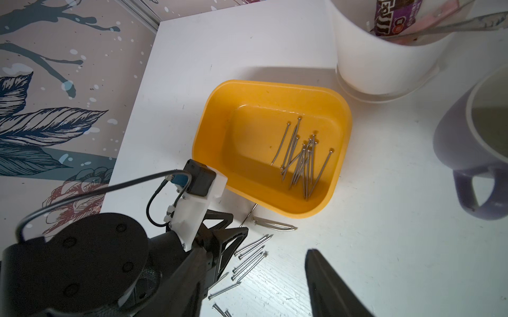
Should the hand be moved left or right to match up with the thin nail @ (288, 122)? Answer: Hmm, right.
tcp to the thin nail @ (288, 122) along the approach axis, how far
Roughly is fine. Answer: 0.24 meters along the approach axis.
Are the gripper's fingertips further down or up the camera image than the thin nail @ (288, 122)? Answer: In the camera image, the gripper's fingertips appear further down.
